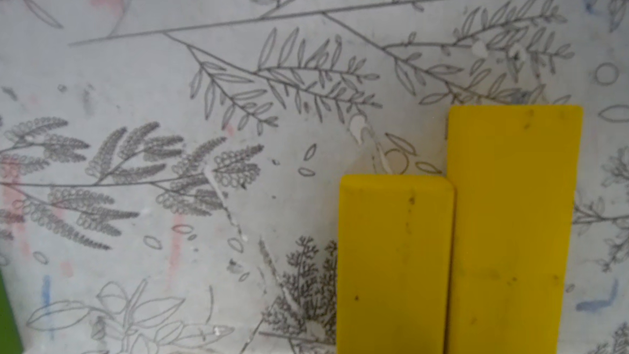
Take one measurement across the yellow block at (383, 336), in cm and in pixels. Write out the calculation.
Actual size ≈ 3.0 cm
Edges: (337, 335), (444, 338)
Size in pixels = √((444 − 337)² + (338 − 335)²) = 107 px
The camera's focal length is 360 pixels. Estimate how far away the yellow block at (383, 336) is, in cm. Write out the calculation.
Depth = focal length × actual size / size in pixels = 360 × 3.0 / 107 = 10.1 cm
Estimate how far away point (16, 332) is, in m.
0.11
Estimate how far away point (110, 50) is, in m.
0.10
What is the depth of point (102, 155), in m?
0.10
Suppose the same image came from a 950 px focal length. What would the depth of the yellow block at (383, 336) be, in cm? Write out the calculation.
Depth = focal length × actual size / size in pixels = 950 × 3.0 / 107 = 26.6 cm
